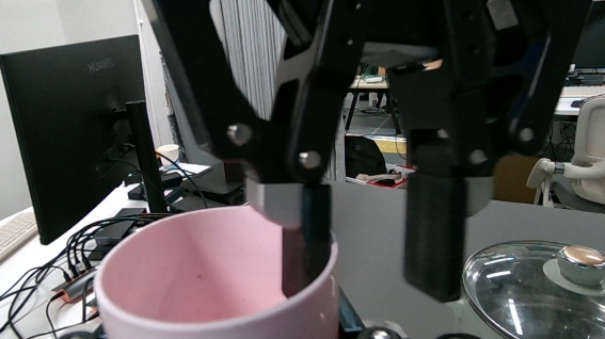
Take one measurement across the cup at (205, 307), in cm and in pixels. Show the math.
Physical size ≈ 5.8 cm
Opposite edges: (98, 307), (337, 307)
Apparent size = 337 - 98 = 239 px
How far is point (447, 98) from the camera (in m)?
0.128
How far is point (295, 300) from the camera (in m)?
0.091
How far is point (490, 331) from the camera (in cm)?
45.3
